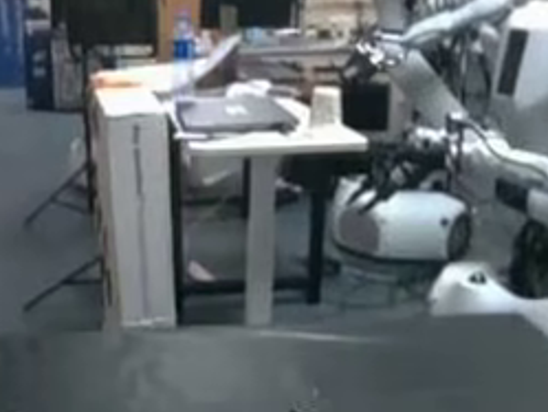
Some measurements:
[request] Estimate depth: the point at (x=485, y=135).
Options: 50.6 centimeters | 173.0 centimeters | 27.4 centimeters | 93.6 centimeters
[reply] 173.0 centimeters
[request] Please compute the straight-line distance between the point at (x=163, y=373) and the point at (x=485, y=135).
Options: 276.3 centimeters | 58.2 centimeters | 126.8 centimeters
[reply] 126.8 centimeters
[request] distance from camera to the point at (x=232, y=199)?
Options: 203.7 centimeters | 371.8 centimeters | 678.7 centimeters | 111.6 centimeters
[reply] 371.8 centimeters
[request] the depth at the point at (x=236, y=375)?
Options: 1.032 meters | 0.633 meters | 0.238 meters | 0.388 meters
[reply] 0.633 meters
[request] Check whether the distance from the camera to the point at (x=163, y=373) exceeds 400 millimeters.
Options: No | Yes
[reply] Yes
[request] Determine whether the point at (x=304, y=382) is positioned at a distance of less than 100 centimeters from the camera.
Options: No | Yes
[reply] Yes
